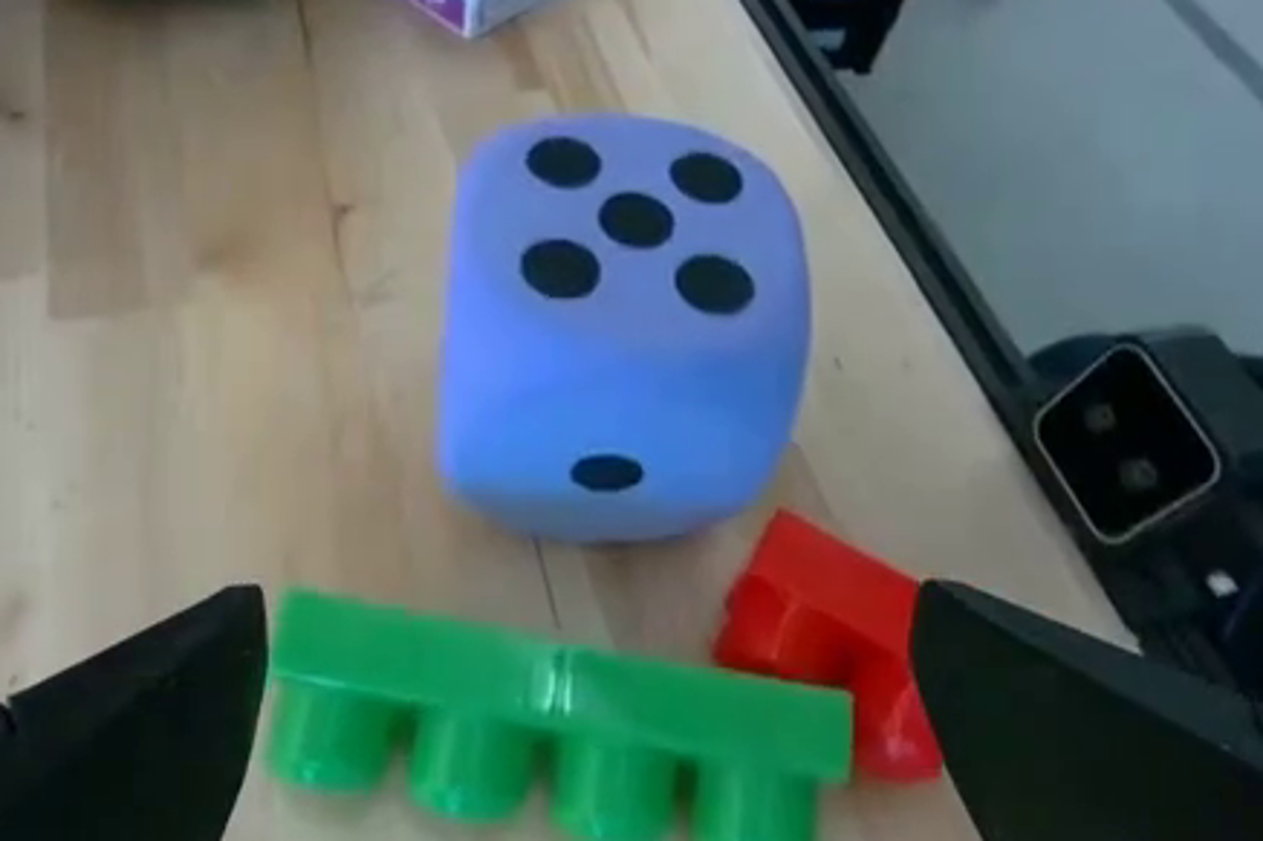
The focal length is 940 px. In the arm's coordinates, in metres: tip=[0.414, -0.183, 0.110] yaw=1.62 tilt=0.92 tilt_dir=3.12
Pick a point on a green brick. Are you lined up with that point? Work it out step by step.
Green brick: at (562, 723)
Going straight down, the gripper lands at: (509, 818)
Offset right in the image ≈ 0.010 m
Offset up in the image ≈ 0.016 m
Image right, in the arm's axes = (cos(yaw), sin(yaw)) = (cos(1.62), sin(1.62)) = (-0.049, 0.999)
Image up, in the arm's axes = (-sin(yaw), cos(yaw)) = (-0.999, -0.049)
Move = offset right × image right + offset up × image up = 0.010 × (-0.049, 0.999) + 0.016 × (-0.999, -0.049) = (-0.016, 0.009) m
Goal = tip + move = (0.414, -0.183) + (-0.016, 0.009) = (0.398, -0.174) m
Length of the move = √((-0.016)² + 0.009²) = 0.018 m
Lined up (within 0.02 m)? 0.018 < 0.02, so yes
